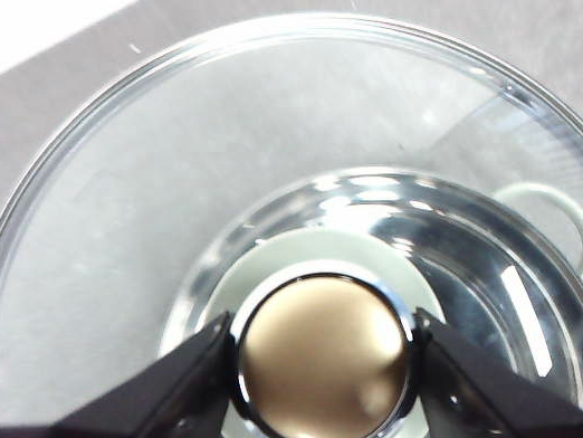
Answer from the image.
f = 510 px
### What's the length of the vector from the surface at (465, 94) to the surface at (147, 231)? Use millimeters.
331 millimetres

### Which has more distance from the camera: the surface at (465, 94) or the surface at (558, 417)?
The surface at (465, 94)

### Range to the surface at (125, 406)? Use millimeters.
96 millimetres

### Estimate the camera's range to the surface at (183, 227). Use millimeters.
487 millimetres

